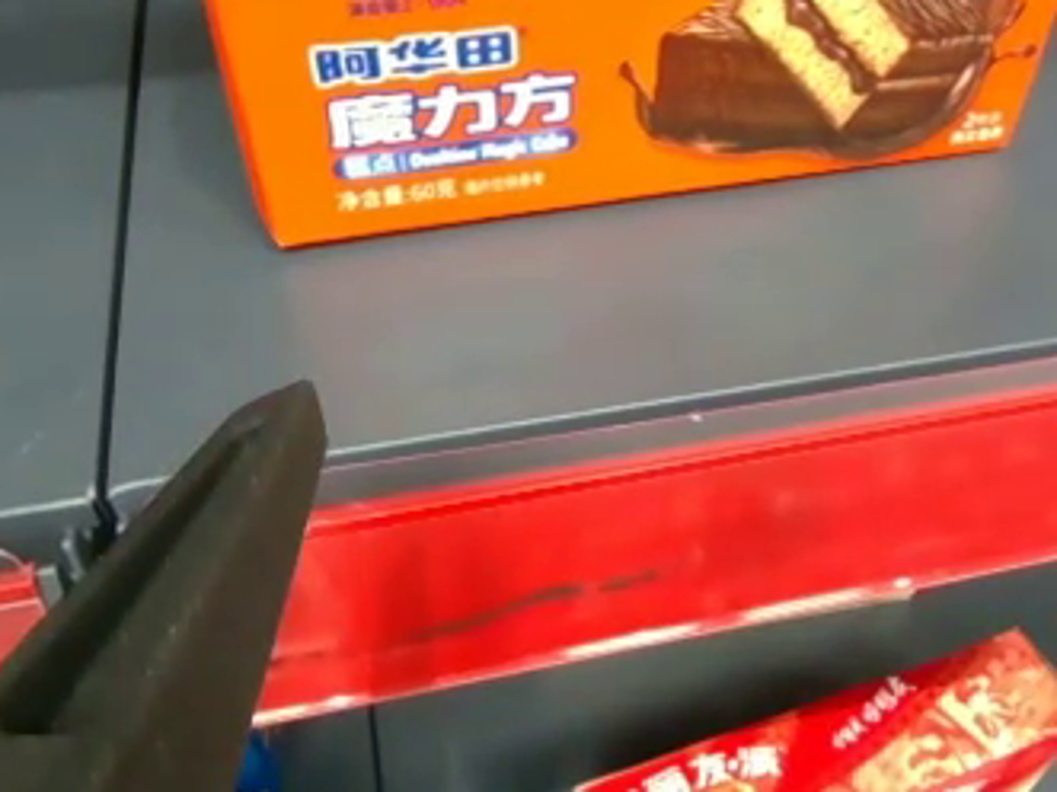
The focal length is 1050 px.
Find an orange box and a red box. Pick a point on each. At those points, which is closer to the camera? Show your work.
Orange box: at (630, 39), depth ≈ 21.2 cm
Red box: at (838, 790), depth ≈ 47.1 cm
Depths: 21.2 < 47.1
Answer: orange box
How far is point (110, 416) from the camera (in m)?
0.20
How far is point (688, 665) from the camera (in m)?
0.61
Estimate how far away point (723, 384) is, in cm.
21.0
